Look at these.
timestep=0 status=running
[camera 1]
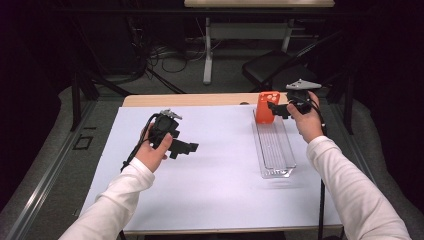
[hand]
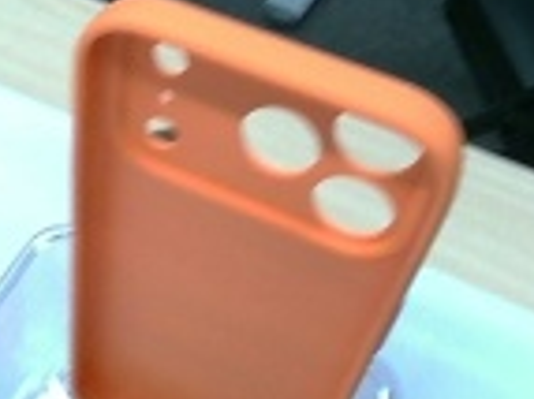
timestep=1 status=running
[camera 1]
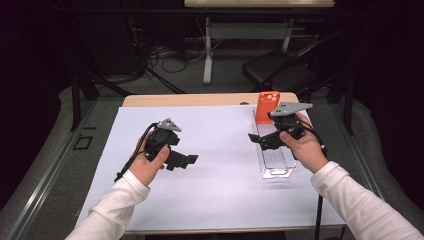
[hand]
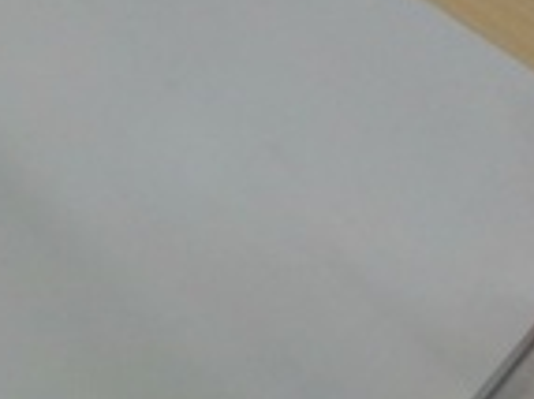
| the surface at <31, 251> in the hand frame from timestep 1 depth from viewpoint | 31 cm |
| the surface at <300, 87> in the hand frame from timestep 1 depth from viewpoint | 38 cm |
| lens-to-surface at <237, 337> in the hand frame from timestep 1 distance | 30 cm |
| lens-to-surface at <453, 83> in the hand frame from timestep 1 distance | 39 cm |
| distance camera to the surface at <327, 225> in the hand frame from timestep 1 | 34 cm |
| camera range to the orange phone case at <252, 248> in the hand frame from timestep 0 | 18 cm |
